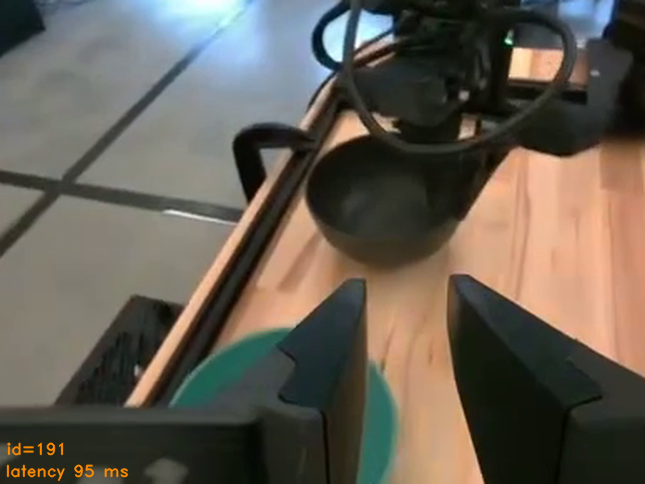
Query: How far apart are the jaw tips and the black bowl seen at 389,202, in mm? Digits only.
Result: 432
